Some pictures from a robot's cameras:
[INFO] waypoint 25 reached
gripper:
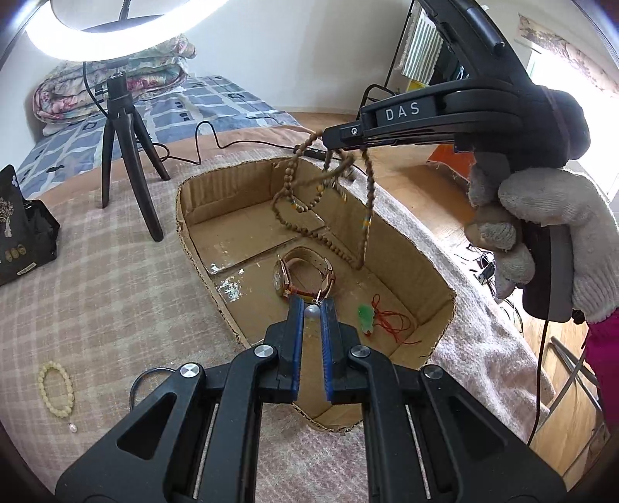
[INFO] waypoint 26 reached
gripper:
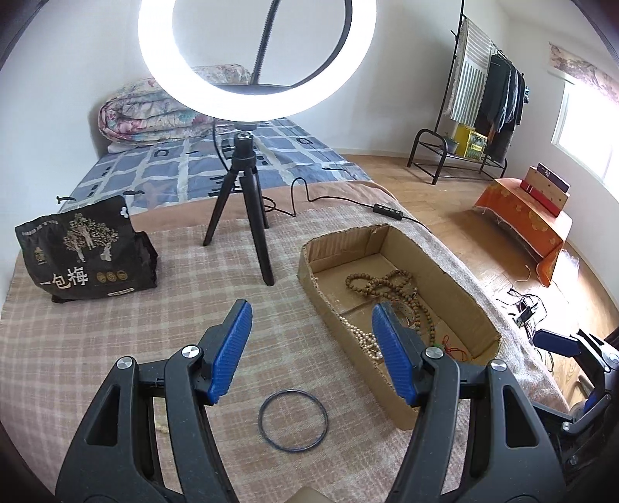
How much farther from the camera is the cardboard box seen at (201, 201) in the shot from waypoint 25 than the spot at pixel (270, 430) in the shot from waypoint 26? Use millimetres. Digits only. 71
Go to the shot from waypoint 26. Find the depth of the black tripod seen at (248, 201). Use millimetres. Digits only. 295
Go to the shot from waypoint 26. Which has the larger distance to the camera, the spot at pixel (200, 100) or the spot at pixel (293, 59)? spot at pixel (293, 59)
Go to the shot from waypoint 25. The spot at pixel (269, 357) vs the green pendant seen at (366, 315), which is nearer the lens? spot at pixel (269, 357)
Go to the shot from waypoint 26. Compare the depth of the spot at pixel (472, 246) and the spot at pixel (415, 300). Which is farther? spot at pixel (472, 246)
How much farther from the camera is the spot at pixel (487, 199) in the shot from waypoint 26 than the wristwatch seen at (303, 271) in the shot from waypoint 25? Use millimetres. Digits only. 1039
